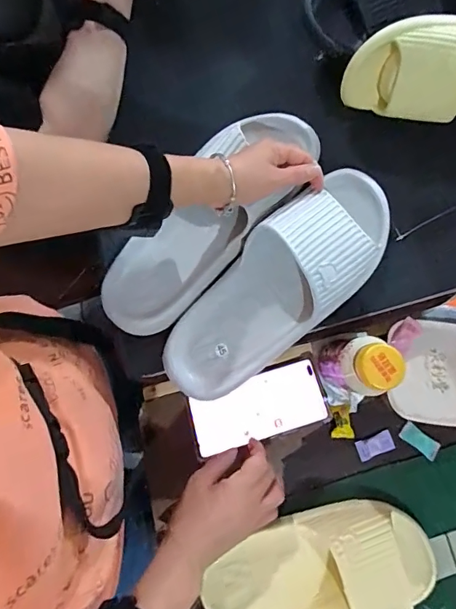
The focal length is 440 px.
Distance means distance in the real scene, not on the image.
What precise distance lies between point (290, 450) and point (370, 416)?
0.107 metres

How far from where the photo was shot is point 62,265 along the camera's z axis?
0.500 m

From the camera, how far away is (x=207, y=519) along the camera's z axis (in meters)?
0.458

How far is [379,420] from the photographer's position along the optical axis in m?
0.558

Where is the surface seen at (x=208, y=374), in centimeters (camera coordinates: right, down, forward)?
(-1.7, 6.4, 45.2)

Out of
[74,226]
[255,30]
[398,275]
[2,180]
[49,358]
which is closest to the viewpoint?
[2,180]

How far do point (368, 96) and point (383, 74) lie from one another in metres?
0.029

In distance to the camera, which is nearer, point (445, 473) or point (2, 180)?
point (2, 180)

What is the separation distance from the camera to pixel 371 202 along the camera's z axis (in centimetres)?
45.7

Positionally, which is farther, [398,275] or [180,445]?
[180,445]

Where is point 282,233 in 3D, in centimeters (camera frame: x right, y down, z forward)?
(5.3, -6.9, 40.8)

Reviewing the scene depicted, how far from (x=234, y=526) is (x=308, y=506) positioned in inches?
4.42

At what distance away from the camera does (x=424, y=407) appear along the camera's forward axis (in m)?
0.492

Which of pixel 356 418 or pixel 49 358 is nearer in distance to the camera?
pixel 49 358

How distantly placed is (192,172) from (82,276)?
209 mm

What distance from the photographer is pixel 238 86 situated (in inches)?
20.86

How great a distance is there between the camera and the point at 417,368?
0.503 meters

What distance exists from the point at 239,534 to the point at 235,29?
592 mm

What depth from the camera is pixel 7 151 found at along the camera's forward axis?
0.847 feet

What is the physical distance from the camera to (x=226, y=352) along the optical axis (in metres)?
0.457

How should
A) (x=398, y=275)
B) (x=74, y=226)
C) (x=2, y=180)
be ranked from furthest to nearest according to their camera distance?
(x=398, y=275)
(x=74, y=226)
(x=2, y=180)

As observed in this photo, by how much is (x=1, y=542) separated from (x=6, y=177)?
0.200 meters

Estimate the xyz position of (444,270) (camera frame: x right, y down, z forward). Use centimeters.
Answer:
(23.9, -4.0, 47.2)
